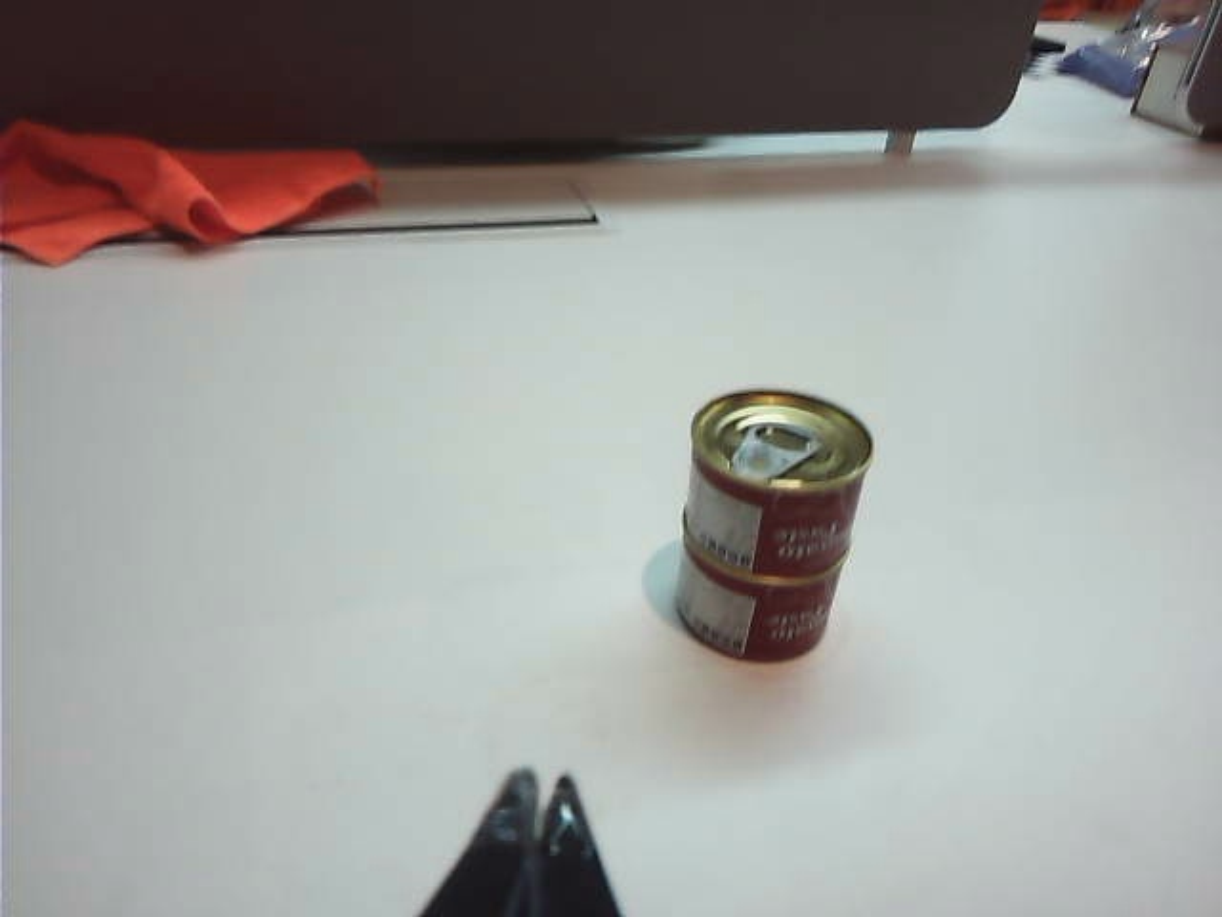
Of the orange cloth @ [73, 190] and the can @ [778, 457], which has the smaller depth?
The can is in front.
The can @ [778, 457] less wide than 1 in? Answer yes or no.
no
